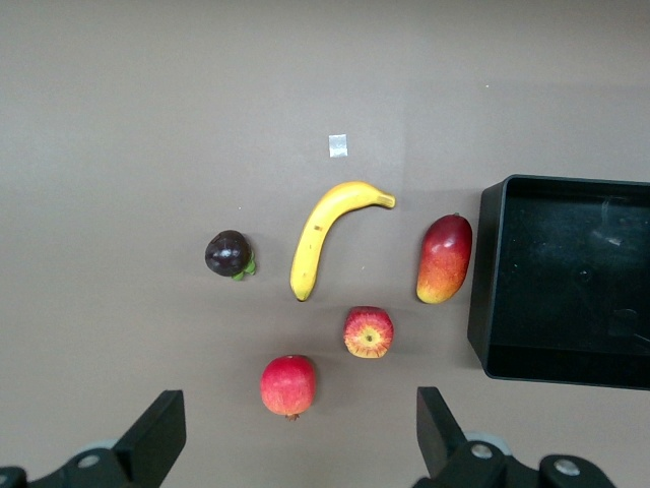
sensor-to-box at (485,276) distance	48 cm
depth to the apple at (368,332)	51 cm
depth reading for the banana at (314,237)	52 cm
